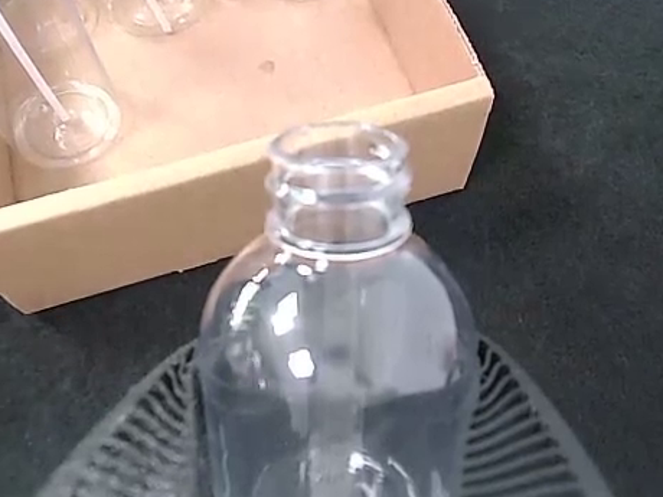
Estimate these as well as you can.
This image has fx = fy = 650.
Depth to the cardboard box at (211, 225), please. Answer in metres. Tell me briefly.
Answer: Estimated at 0.199 m.
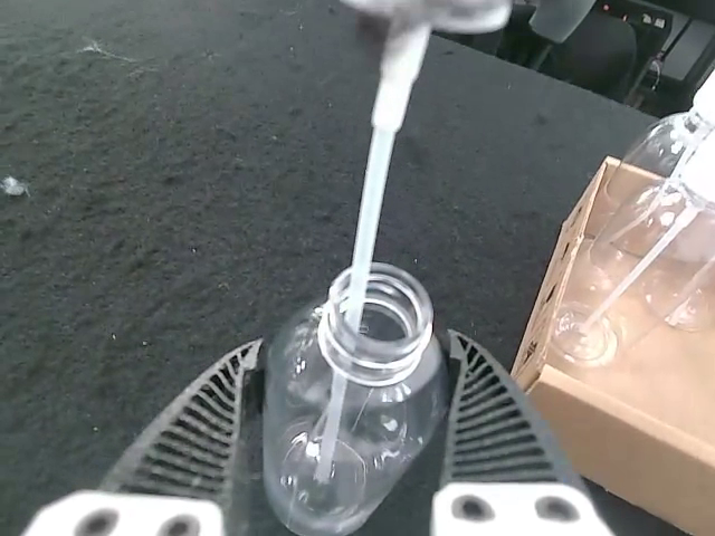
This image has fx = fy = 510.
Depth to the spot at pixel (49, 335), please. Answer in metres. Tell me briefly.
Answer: Estimated at 0.221 m.
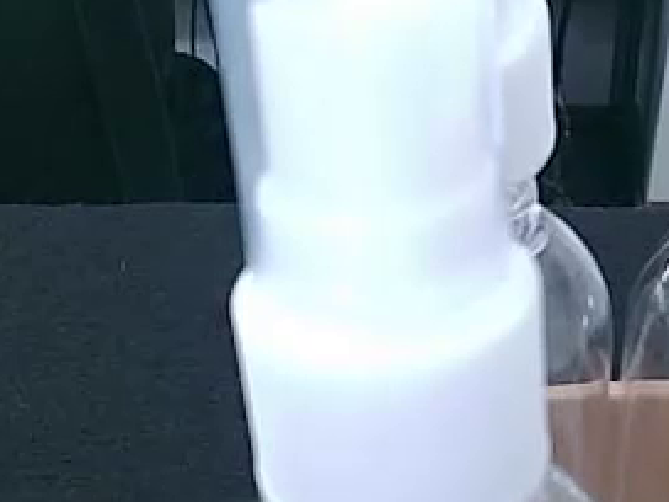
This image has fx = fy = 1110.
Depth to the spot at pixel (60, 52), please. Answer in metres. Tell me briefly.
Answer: Estimated at 0.664 m.
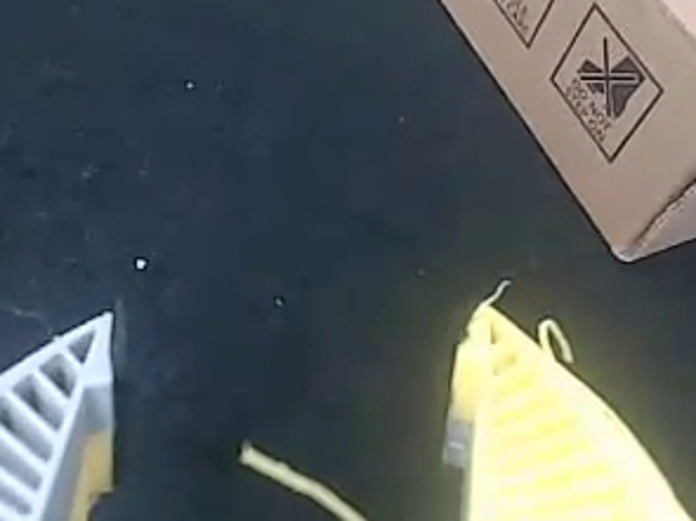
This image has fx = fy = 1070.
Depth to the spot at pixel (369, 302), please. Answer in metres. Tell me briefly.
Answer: Estimated at 0.212 m.
